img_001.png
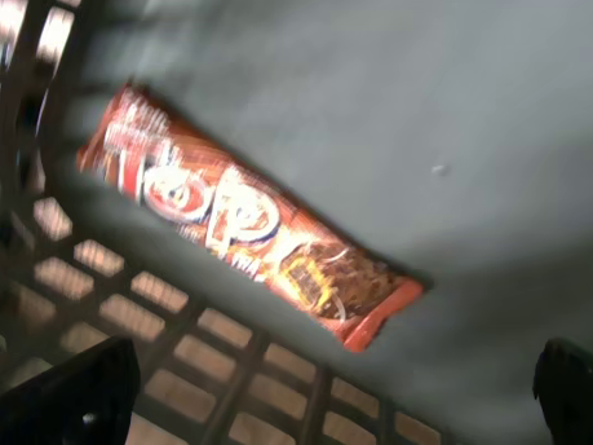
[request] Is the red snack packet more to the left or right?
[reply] left
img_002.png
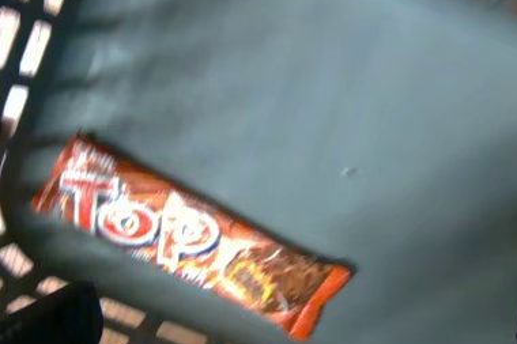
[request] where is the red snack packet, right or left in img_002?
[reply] left
